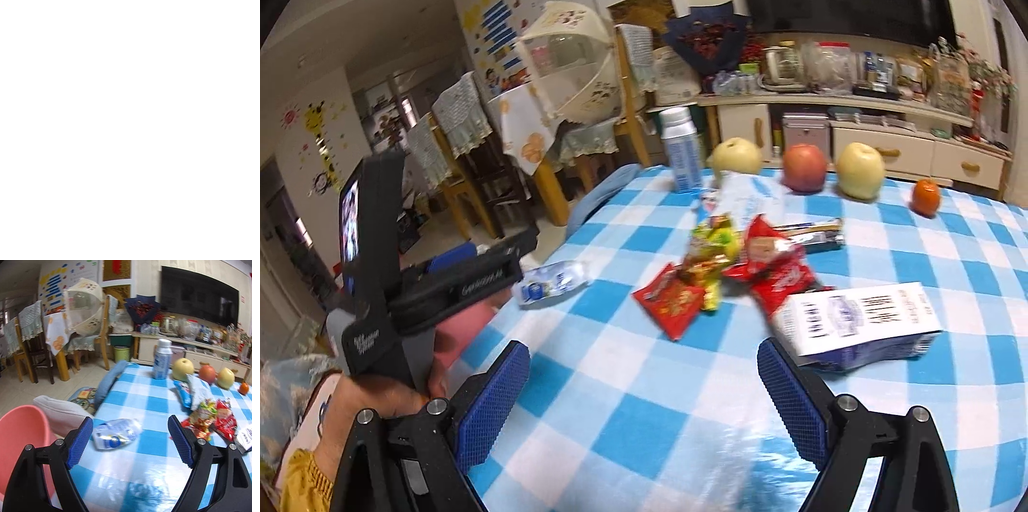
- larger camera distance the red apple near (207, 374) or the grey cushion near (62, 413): The red apple
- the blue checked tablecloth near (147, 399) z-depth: 309 millimeters
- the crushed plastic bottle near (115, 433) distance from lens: 192 millimeters
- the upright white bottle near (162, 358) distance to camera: 358 millimeters
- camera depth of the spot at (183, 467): 151 millimeters
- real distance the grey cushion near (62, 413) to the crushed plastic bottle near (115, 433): 158 millimeters
